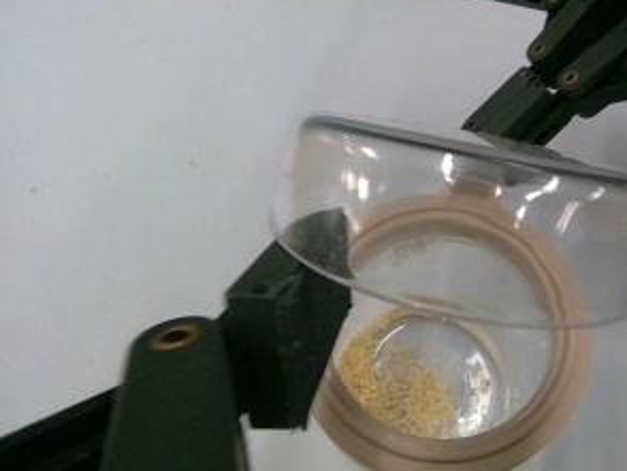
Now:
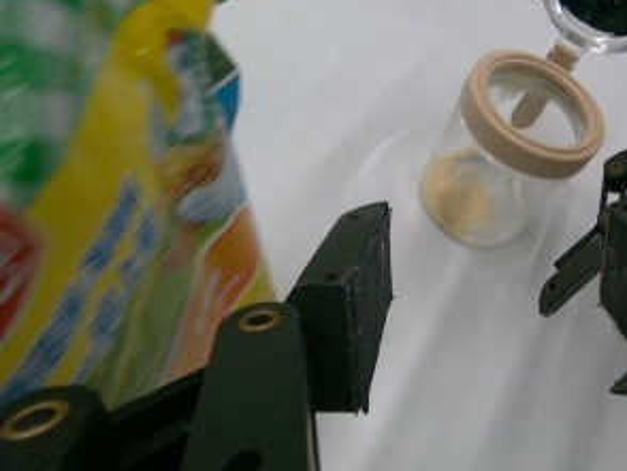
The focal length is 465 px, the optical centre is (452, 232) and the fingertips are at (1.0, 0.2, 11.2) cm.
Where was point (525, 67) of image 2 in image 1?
[417, 225]
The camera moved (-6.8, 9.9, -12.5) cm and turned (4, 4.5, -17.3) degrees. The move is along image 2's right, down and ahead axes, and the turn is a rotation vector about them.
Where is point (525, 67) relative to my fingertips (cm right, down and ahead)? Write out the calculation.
Same point in image 1: (417, 225)
Lens distortion: small
Corrected for the turn = (417, 225) rotated by (-4, -4.5, 17.3) degrees = (379, 241)
Shift in y = 241 - 67 = 174 px
Pixels from centre = 241 - 232 = 9 px
Depth = (focal length * move down - pixels from centre * move ahead) / shift = (465 * 9.9 - 9 * (-12.5)) / 174 = (4603.5 - (-112.5)) / 174 = 4716 / 174 = 27.1 cm
Right of the camera = (x - centre x) * depth / focal length = (525 - 452) * 27.1 / 465 = 4.3 cm
Down from the camera = (y - centre y) * depth / focal length = (67 - 232) * 27.1 / 465 = -9.6 cm
From the fingertips = (right, down, depth) - fingertips = (4.3, -9.6, 27.1) - (1.0, 0.2, 11.2) = (3.3, -9.8, 15.9) cm
Between the fingers? no
